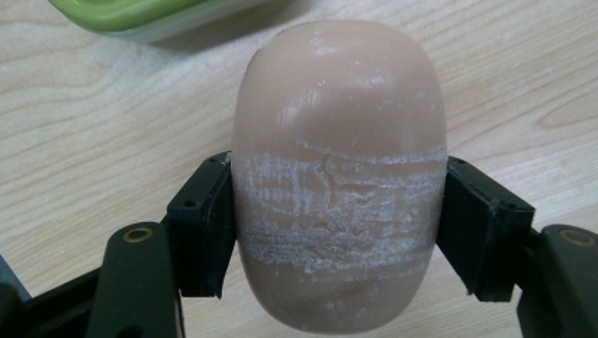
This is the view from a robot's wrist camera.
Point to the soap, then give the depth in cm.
[340, 170], 7.2 cm
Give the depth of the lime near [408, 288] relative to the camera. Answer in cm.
lime not found
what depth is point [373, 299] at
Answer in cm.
8.0
